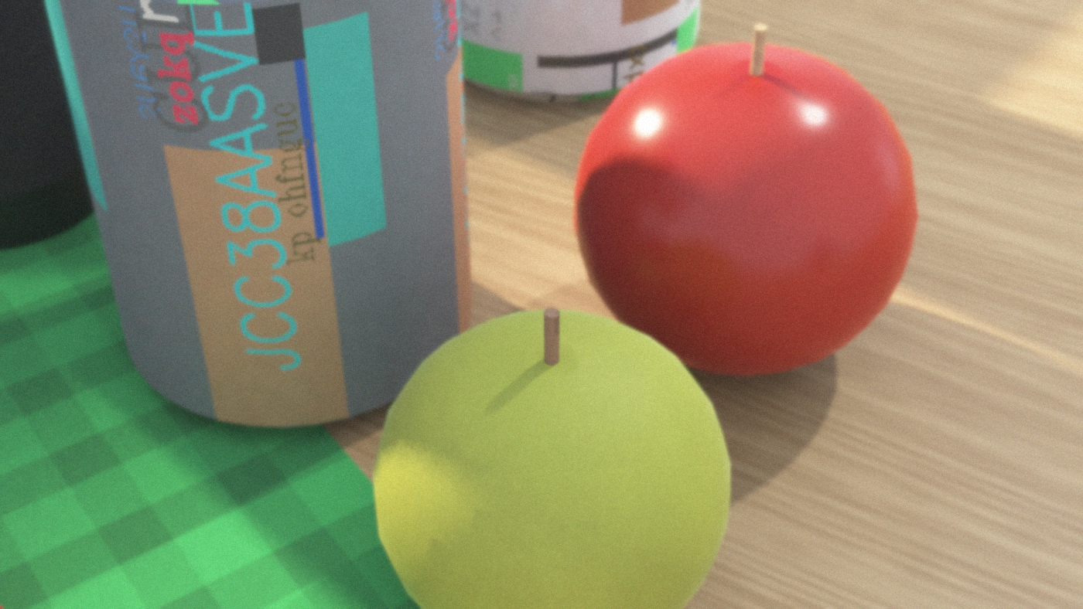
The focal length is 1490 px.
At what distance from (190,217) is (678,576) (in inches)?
4.34

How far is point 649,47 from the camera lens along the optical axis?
407mm

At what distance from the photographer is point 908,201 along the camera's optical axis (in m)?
0.30

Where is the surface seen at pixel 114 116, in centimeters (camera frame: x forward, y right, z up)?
(26.7, -7.6, 3.4)

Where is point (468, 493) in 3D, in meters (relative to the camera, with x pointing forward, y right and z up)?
(0.234, -0.011, -0.030)

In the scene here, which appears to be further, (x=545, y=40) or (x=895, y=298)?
(x=545, y=40)

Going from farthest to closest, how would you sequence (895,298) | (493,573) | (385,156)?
(895,298), (385,156), (493,573)

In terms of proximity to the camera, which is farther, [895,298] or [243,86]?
[895,298]

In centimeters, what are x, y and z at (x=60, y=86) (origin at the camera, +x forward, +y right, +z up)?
(35.1, -11.3, 5.1)

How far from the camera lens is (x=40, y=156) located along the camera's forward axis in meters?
0.35

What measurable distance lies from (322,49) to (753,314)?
0.10 meters

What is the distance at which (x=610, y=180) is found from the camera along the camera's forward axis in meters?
0.30

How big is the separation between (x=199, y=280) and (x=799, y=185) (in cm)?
11.5

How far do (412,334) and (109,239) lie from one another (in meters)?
0.06

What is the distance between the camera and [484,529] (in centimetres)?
23.3

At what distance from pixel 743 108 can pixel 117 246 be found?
12.5 cm

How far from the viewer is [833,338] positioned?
0.989ft

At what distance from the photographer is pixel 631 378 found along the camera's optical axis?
0.24 m

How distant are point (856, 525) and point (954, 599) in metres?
0.02

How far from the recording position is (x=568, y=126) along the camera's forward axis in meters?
0.41

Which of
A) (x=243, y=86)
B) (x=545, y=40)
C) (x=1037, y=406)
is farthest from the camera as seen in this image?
(x=545, y=40)

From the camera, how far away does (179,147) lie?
0.27 m

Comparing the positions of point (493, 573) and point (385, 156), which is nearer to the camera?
point (493, 573)
